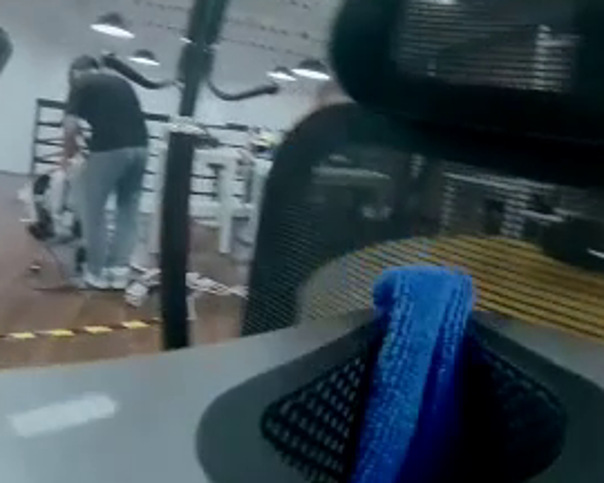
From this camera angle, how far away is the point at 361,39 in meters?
0.22

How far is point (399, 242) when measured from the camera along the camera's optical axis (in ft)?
0.76

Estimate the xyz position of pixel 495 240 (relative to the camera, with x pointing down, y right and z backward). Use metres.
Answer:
(0.004, 0.111, -0.180)

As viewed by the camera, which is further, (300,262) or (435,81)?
(300,262)

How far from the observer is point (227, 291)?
7.299ft

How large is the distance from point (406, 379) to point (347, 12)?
0.778 ft

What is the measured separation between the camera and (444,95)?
189 millimetres

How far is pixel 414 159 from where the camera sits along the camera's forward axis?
0.725ft

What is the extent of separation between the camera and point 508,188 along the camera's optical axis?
17.1 cm

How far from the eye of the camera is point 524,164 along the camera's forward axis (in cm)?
16.1

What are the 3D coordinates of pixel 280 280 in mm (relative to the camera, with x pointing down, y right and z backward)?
(34, -19, -317)

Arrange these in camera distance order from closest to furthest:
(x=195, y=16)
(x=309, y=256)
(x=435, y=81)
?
1. (x=435, y=81)
2. (x=309, y=256)
3. (x=195, y=16)

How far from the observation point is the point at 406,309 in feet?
0.31

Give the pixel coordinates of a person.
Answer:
[110,171]

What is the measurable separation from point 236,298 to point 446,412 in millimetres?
2131

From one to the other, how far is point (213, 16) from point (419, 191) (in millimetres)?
437

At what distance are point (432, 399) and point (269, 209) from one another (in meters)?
0.26

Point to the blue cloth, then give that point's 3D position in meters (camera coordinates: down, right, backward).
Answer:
[408, 430], at (0.051, 0.024, -0.085)

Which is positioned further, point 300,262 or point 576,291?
point 300,262
